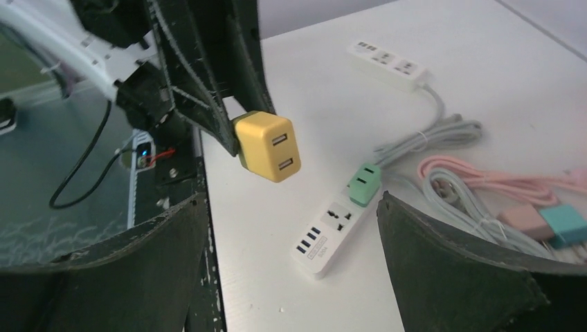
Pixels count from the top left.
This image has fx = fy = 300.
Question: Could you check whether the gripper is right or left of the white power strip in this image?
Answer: left

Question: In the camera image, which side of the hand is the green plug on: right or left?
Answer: right

